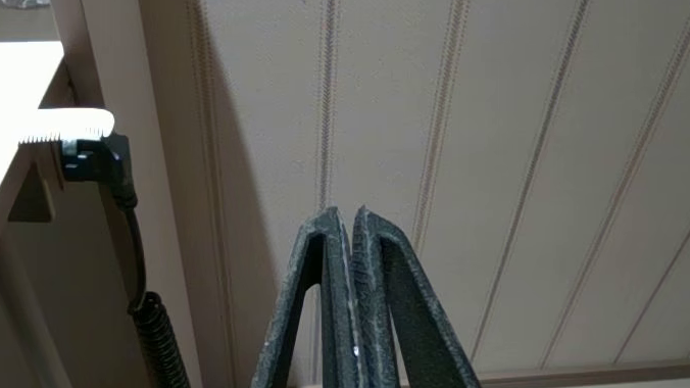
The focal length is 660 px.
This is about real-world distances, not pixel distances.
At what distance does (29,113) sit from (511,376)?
0.896 metres

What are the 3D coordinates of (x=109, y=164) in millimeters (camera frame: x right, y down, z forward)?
(-123, -15, 338)

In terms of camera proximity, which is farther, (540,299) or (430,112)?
(540,299)

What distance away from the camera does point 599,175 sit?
0.779 meters

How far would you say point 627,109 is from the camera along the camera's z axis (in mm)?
719

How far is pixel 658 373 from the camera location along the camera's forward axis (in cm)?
107.5

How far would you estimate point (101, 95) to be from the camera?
39.8 centimetres

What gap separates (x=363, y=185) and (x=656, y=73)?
313mm

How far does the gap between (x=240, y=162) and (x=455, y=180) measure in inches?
9.53

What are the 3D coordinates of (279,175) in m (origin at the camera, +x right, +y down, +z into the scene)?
(-0.074, -0.020, 0.726)

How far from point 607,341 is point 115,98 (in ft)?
2.771

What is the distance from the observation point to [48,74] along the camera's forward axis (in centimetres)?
36.8

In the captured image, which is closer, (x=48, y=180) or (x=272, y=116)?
(x=48, y=180)

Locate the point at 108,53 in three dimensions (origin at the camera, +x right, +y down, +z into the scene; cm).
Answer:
(-15.4, -9.1, 42.5)

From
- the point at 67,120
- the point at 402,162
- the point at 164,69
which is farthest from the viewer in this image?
the point at 402,162

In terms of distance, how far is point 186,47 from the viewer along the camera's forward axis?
61.0cm

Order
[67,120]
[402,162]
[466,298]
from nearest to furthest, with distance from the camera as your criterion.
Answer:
[67,120], [402,162], [466,298]

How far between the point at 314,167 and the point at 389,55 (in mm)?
150

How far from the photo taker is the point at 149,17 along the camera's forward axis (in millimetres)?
585

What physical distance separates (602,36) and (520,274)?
1.120 feet

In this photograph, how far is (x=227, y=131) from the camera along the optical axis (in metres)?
0.680

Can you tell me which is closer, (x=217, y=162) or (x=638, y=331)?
(x=217, y=162)

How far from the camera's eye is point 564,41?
657 mm
